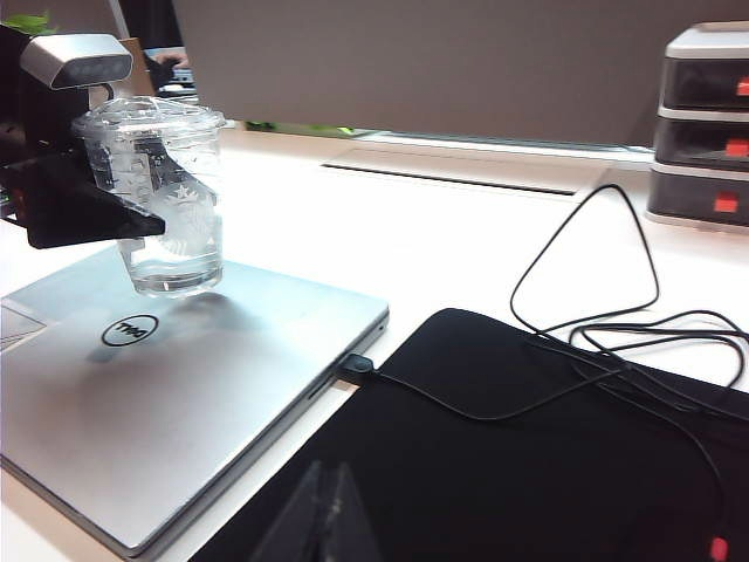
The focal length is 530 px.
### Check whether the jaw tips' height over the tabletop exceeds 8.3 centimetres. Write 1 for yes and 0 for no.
1

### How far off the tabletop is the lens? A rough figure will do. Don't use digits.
twenty-three centimetres

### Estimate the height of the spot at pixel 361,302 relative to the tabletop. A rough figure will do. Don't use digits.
two centimetres

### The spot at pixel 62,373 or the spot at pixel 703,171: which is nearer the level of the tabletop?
the spot at pixel 62,373

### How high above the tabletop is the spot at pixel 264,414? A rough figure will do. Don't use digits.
two centimetres

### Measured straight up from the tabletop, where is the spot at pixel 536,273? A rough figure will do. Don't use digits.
zero centimetres

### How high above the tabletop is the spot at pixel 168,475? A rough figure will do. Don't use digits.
two centimetres

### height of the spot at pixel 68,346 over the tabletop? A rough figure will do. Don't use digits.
two centimetres

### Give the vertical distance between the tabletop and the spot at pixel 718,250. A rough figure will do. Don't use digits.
zero centimetres

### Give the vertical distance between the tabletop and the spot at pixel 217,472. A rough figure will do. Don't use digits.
two centimetres

